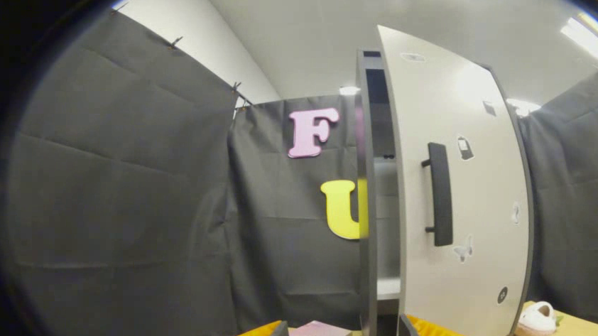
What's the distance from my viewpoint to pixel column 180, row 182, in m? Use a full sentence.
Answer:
The z-distance from the camera to pixel column 180, row 182 is 0.898 meters.
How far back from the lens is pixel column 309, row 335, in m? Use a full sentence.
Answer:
From the lens, pixel column 309, row 335 is about 0.520 meters away.
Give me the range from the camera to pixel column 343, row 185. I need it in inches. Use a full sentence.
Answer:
The camera sees pixel column 343, row 185 at a depth of 43.3 inches.
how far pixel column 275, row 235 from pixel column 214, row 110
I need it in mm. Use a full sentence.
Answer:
The real-world distance between pixel column 275, row 235 and pixel column 214, row 110 is approximately 860 millimeters.
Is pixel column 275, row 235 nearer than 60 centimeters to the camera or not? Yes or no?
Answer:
no
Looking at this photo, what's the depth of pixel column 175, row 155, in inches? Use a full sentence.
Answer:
The z-distance from the camera to pixel column 175, row 155 is 35.6 inches.
